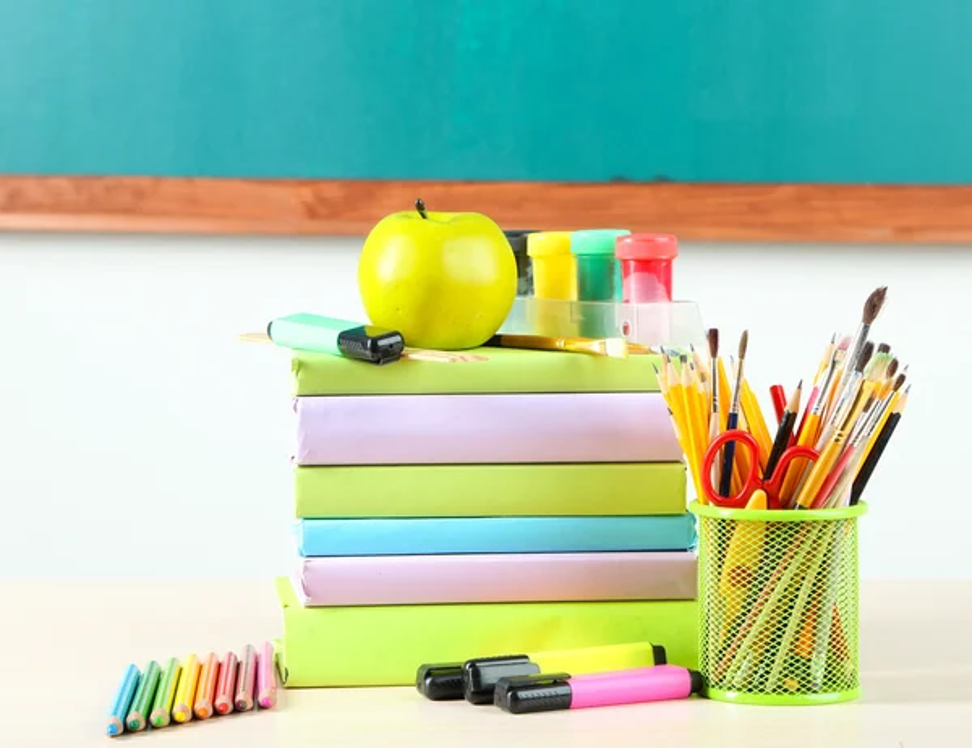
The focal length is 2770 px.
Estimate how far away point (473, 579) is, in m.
1.485
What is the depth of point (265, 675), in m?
1.457
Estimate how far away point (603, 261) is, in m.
1.568
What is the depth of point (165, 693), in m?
1.430
